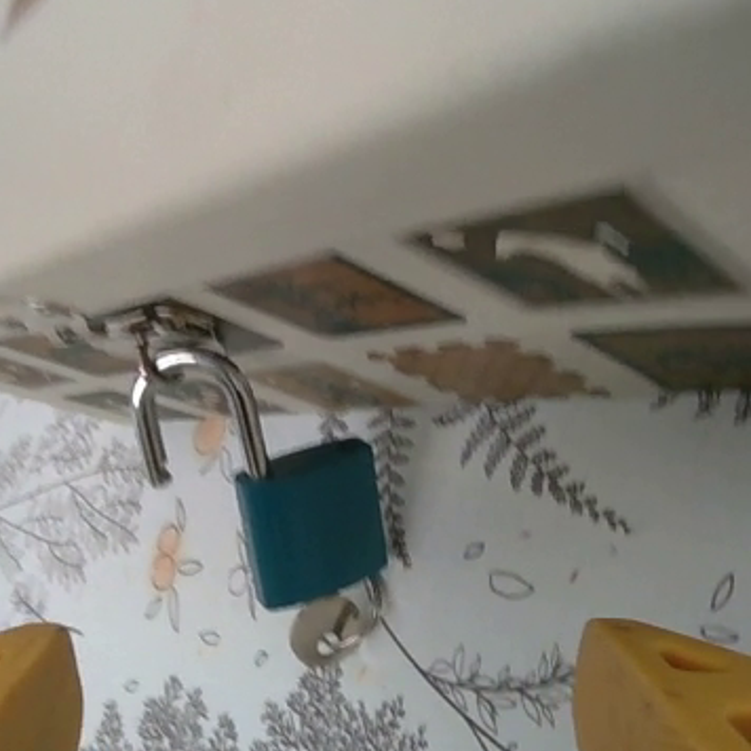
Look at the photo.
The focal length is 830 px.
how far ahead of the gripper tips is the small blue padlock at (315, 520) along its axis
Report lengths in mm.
46 millimetres
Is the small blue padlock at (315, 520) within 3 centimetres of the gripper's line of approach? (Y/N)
Y
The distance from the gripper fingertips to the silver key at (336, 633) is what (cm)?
6.6 centimetres
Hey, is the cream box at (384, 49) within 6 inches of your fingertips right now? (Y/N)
Y
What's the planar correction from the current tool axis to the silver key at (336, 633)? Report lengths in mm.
right by 2 millimetres, down by 44 millimetres
